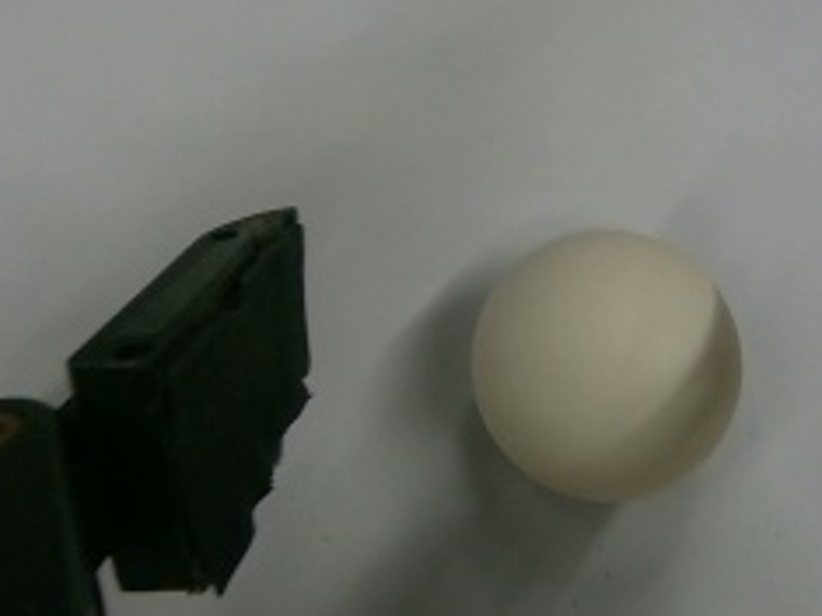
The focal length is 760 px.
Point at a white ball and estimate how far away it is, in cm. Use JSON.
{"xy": [606, 362], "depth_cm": 9.9}
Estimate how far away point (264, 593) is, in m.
0.115
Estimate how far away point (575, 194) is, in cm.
14.9
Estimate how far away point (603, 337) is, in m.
0.099
